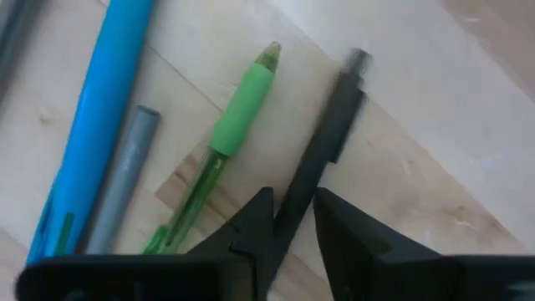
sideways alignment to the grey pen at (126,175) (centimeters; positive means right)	-6.5
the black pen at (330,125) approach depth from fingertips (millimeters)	6
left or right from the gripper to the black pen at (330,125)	right
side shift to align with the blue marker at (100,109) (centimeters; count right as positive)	-7.0
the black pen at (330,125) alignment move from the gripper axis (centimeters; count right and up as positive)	(1.3, 2.9)
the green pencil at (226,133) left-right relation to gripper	left
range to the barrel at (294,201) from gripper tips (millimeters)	4
